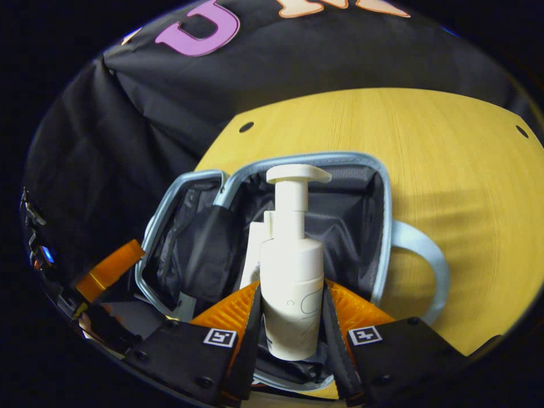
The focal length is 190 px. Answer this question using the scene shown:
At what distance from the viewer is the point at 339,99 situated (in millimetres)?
398

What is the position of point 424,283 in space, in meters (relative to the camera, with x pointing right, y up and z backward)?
(0.177, -0.107, -0.136)

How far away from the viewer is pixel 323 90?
444mm

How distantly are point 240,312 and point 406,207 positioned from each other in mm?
239

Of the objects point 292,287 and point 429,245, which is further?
point 429,245

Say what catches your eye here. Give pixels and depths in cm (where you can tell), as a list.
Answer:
- white pump bottle (292, 272): 10.2 cm
- case (382, 192): 15.3 cm
- pale blue handle (428, 255): 14.9 cm
- yellow table (467, 170)

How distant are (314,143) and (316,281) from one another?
12.40 inches

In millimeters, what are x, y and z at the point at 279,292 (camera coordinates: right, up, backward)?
(3, -64, -103)

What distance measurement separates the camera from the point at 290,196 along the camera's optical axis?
0.11 meters

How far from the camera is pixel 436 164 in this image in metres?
0.19

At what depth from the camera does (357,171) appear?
0.614ft

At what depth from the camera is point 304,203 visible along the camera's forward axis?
4.49 inches

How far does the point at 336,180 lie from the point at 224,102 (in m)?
0.61

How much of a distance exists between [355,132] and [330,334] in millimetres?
365

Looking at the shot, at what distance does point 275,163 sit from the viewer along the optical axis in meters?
0.25

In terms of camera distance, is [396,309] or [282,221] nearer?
[282,221]

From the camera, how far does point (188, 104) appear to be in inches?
23.49

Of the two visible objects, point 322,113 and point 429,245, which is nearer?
point 429,245
